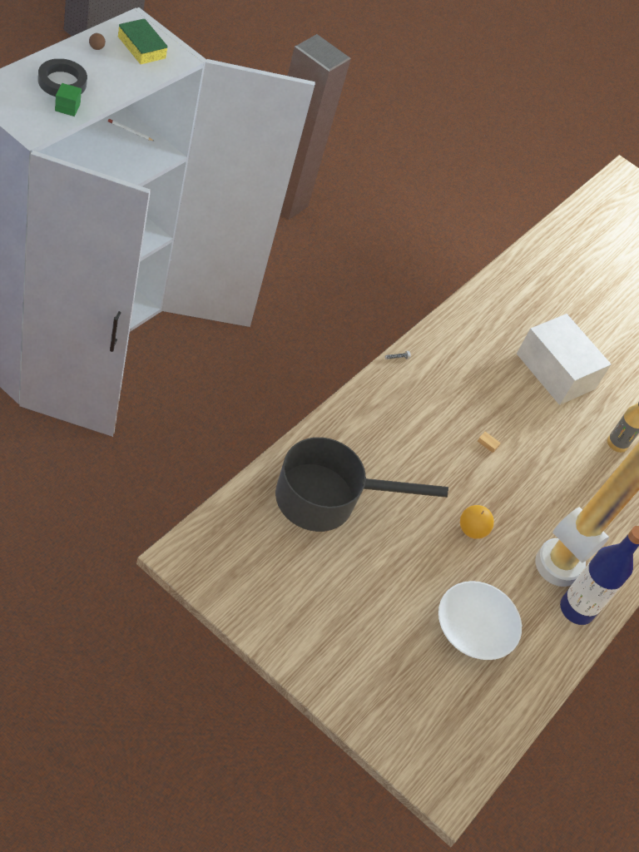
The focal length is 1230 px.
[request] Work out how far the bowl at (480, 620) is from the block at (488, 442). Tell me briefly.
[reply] Measured in 3D, the distance from the bowl at (480, 620) to the block at (488, 442) is 0.44 m.
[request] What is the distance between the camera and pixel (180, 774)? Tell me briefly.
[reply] Seen from the camera, pixel (180, 774) lies at a depth of 2.98 m.
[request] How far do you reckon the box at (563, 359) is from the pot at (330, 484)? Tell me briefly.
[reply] A string stretched from the box at (563, 359) to the pot at (330, 484) would measure 0.64 m.
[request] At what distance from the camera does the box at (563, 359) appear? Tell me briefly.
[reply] Relative to the camera, the box at (563, 359) sits at a depth of 2.80 m.
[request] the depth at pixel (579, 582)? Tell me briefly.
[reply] From the viewpoint of this photo, pixel (579, 582) is 2.43 m away.
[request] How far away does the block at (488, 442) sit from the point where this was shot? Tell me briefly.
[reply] Along the camera's viewing axis, the block at (488, 442) is 2.71 m out.
